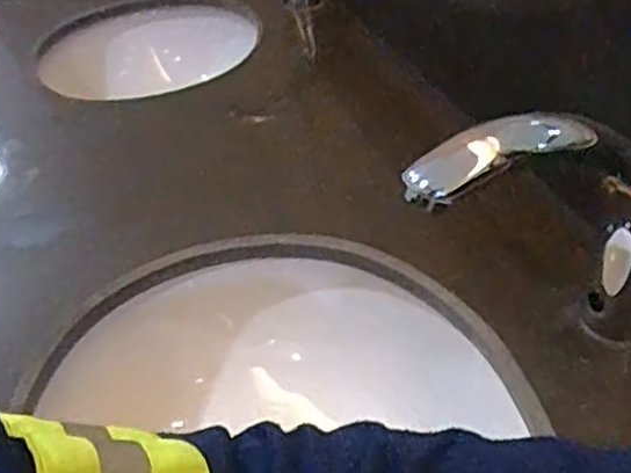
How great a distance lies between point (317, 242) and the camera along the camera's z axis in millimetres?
655

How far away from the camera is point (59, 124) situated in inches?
37.13

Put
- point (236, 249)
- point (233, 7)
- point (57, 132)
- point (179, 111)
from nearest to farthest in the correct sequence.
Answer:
1. point (236, 249)
2. point (57, 132)
3. point (179, 111)
4. point (233, 7)

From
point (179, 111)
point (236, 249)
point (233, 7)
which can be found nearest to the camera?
point (236, 249)

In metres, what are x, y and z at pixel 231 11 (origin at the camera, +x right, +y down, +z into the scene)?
(-0.148, -0.397, 1.333)

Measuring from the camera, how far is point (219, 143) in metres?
1.07

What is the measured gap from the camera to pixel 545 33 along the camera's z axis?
3.587 feet

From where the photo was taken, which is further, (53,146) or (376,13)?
(376,13)

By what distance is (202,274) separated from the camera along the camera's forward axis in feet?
2.22

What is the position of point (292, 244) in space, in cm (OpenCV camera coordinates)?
(-2.0, 0.7, 65.9)

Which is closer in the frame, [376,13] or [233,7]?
[376,13]

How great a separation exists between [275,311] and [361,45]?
1.734 ft

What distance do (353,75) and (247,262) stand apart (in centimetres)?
50.3

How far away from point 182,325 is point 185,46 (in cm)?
82.5

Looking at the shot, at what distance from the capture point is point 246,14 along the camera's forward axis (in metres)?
1.35

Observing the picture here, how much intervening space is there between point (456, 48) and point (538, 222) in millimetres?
316

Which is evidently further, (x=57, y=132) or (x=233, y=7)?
(x=233, y=7)

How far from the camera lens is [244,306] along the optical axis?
0.70 metres

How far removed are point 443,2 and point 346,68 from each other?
0.536 feet

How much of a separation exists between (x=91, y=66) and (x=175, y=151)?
0.27 m

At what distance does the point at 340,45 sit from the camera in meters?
1.08

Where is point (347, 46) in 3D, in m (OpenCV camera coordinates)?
(0.045, -0.269, 1.079)

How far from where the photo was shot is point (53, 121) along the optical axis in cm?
94.6
